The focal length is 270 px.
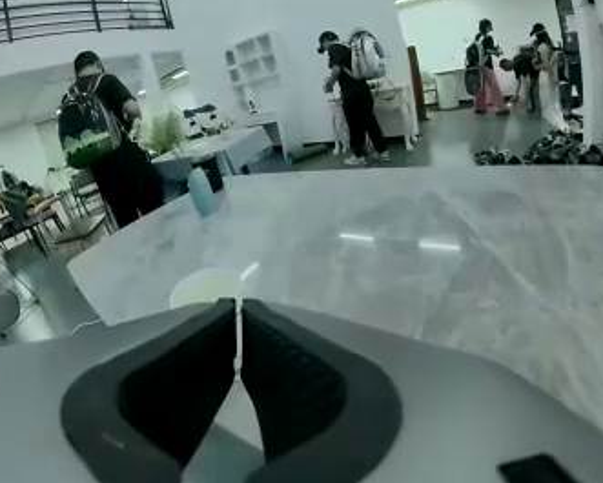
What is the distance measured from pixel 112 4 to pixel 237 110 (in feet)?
9.963

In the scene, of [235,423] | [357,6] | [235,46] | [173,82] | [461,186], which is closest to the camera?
[235,423]

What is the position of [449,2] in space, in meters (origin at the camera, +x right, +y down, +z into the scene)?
(2.853, -3.863, 3.529)

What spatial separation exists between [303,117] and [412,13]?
3.012 metres

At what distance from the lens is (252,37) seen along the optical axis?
3277mm

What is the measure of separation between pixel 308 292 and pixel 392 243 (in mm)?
161

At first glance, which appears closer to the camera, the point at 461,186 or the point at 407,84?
the point at 461,186

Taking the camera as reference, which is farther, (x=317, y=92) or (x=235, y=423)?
(x=317, y=92)

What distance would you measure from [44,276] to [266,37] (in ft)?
13.591

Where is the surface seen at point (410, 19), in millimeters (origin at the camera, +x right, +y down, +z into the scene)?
(2203, -3789, 3906)

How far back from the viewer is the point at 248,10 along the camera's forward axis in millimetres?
3114

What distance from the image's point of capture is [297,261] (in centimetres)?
45.1

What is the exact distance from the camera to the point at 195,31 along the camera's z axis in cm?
354.6

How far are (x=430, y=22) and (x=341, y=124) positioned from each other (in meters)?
2.942

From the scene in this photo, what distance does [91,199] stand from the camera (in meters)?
2.958

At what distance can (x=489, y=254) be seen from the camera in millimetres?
375

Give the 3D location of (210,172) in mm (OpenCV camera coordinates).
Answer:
(-282, -211, 808)

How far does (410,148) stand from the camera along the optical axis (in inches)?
122.76

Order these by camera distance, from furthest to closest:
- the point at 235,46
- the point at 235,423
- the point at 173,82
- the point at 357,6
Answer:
the point at 173,82, the point at 235,46, the point at 357,6, the point at 235,423

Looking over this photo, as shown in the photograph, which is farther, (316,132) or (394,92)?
(316,132)

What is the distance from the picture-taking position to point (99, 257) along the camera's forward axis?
0.551 m

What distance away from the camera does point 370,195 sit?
23.99 inches

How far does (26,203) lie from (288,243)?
344.9 cm
